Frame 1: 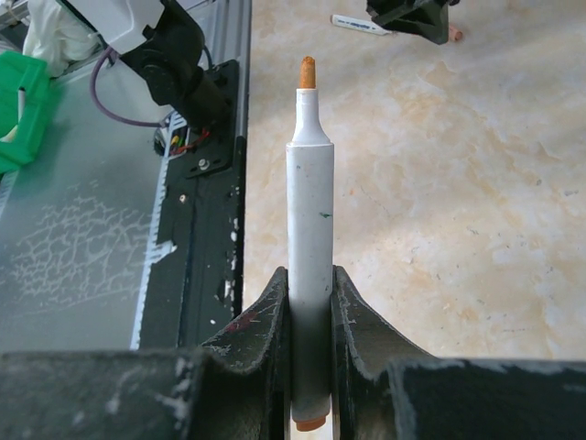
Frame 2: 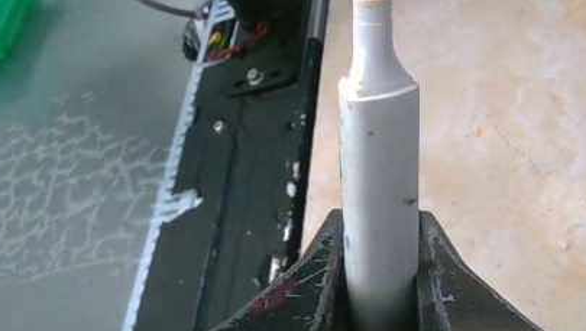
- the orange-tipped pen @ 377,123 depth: 0.09 m
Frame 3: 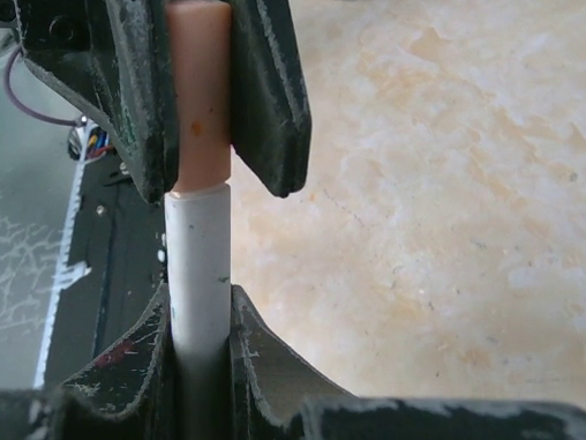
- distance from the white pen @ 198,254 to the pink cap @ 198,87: 0.03 m
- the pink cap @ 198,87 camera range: 0.08 m
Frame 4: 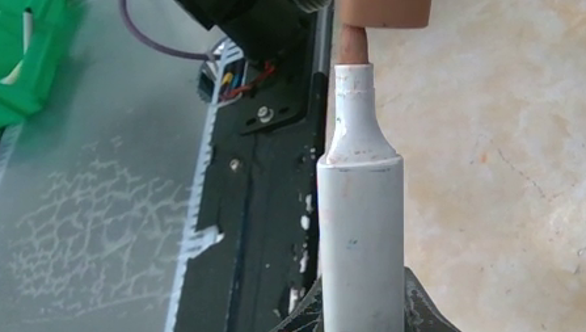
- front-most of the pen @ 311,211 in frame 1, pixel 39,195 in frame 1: The pen @ 311,211 in frame 1
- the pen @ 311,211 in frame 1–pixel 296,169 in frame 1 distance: 0.01 m
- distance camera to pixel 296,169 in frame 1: 0.10 m
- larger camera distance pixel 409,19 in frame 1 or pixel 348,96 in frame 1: Pixel 348,96 in frame 1
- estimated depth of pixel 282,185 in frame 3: 0.08 m
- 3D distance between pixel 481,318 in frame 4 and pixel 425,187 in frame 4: 0.10 m
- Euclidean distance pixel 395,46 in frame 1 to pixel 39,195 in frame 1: 0.59 m
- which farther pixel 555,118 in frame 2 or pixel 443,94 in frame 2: Pixel 443,94 in frame 2
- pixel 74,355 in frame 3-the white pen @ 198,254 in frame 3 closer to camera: The white pen @ 198,254 in frame 3
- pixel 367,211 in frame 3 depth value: 0.37 m
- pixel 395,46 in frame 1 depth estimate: 0.46 m
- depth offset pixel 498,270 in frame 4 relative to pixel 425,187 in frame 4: -0.06 m
